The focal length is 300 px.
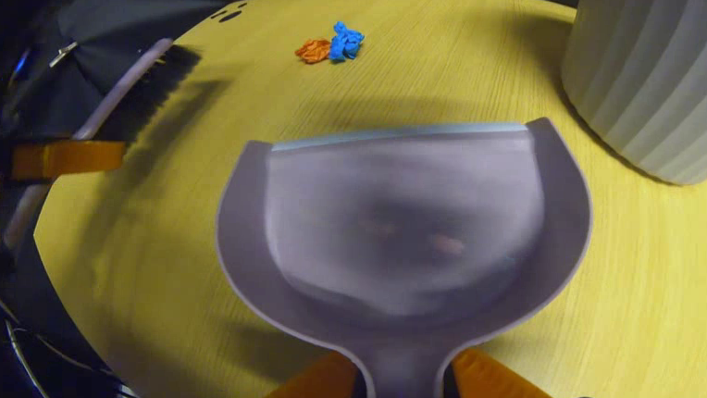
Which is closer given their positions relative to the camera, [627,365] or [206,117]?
[627,365]

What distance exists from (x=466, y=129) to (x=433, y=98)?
7.3 centimetres

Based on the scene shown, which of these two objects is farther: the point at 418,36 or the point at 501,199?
the point at 418,36

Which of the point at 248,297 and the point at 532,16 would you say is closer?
the point at 248,297

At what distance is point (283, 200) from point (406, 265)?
8.2 cm

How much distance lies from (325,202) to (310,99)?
124mm

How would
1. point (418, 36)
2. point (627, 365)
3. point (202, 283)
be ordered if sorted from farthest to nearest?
1. point (418, 36)
2. point (202, 283)
3. point (627, 365)

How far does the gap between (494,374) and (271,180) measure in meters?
0.164

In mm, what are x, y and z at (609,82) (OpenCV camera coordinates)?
(163, -93, 127)

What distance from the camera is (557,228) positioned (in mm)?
119

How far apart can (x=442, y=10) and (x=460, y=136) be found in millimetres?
262

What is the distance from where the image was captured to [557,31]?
0.236m

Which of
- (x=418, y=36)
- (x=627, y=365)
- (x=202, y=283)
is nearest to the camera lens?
(x=627, y=365)

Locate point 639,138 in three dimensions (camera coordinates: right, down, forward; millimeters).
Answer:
(191, -53, 127)

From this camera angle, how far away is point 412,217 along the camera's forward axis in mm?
151

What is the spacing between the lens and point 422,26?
0.268m

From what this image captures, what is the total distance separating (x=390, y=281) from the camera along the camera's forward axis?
0.141 metres

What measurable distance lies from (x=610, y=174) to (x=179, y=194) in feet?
1.112

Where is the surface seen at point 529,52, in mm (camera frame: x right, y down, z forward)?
(165, -170, 222)

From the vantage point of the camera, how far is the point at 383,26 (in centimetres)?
28.0

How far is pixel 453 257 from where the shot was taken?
5.42 inches

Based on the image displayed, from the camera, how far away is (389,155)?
162 mm

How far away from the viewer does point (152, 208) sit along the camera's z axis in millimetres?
230
